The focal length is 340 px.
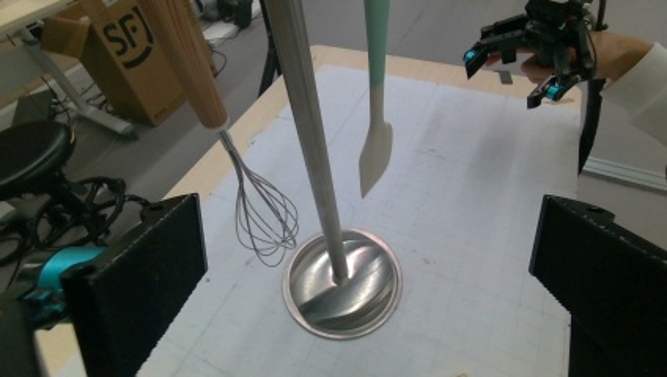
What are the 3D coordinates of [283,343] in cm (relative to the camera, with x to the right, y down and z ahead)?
(-5.4, 17.5, 38.1)

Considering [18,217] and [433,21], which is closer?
[18,217]

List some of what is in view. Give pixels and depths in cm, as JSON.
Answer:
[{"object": "metal stand", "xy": [342, 291], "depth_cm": 40.8}]

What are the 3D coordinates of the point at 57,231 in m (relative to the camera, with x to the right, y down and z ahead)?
(-0.974, 0.158, 1.196)

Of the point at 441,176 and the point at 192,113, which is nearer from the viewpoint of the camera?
the point at 441,176

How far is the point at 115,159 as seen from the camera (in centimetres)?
157.1

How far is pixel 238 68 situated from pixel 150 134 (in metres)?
0.64

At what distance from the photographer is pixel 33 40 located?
57.78 inches

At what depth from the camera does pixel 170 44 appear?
0.15 m

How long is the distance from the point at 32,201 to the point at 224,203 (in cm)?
133.7

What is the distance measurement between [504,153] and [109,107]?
6.574 ft

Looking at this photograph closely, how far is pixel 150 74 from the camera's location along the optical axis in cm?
158.2

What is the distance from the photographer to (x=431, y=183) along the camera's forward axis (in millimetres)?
508

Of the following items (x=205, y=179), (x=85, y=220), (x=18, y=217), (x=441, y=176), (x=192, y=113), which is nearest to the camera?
(x=441, y=176)

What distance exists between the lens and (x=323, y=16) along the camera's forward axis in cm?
226.7

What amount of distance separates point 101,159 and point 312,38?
52.88 inches

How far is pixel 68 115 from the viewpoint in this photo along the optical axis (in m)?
1.81

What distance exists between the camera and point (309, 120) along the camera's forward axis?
225 mm
